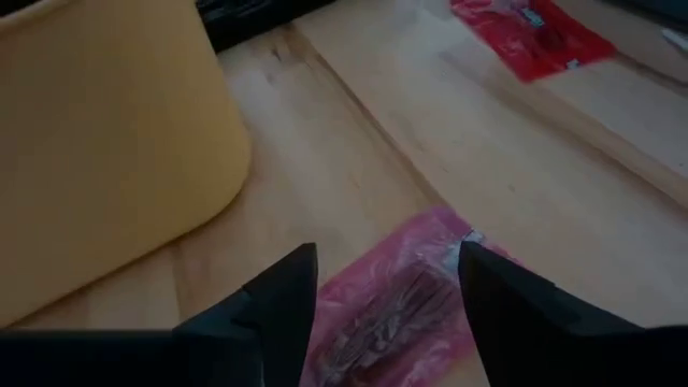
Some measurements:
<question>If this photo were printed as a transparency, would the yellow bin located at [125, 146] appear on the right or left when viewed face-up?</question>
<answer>left</answer>
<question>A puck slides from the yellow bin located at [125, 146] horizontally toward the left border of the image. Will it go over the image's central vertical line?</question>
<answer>no</answer>
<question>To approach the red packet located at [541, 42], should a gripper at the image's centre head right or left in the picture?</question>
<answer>right</answer>
